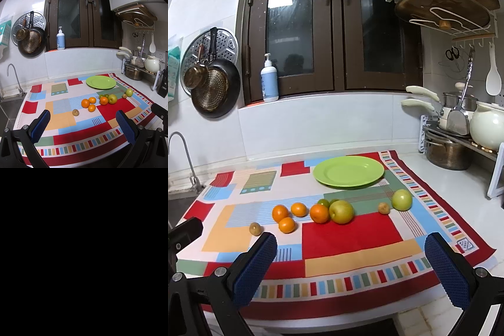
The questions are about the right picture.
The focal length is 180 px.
Please work out how wide the yellow-green apple at <341, 211> is. Answer in cm. That'd be about 5.1 cm.
Need the closer of the green plate at <348, 172> and the white kettle at <491, 129> to the camera. Looks like the white kettle.
Please check if the green apple at <401, 200>'s width goes beyond 3 cm. Return a boolean. True
Depth to the yellow-green apple at <341, 211>, please. Answer in cm. It's 34.7 cm away.
How far apart are the green plate at <348, 172> and the white kettle at <491, 129> in real space, point to point in cm? 45.8 cm
Distance, the yellow-green apple at <341, 211> to the green apple at <401, 200> in cm? The distance is about 13.5 cm.
